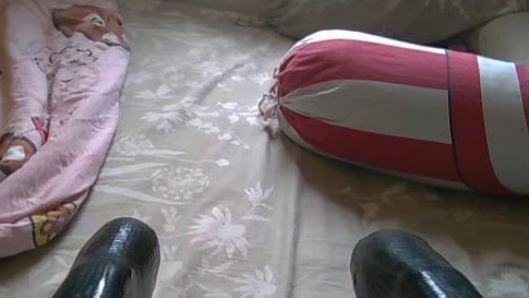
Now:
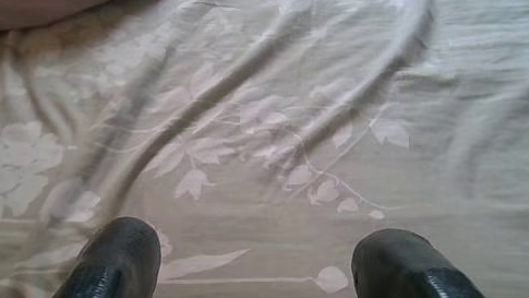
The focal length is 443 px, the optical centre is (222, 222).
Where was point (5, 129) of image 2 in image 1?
out of view
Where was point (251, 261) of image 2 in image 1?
out of view
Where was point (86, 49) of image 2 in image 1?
out of view
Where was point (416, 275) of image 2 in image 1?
on the gripper
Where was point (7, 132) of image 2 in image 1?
out of view
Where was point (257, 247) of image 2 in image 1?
out of view
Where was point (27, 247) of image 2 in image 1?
out of view
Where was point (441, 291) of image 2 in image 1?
on the gripper
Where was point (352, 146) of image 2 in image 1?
out of view
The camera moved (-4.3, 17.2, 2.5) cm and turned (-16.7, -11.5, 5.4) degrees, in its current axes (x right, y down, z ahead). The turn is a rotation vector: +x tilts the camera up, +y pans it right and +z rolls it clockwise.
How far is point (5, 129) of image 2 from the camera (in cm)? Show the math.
In image 1: out of view, so can't triangulate
Depth: about 41.3 cm
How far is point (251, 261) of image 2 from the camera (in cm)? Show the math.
In image 1: out of view, so can't triangulate
Depth: about 33.0 cm
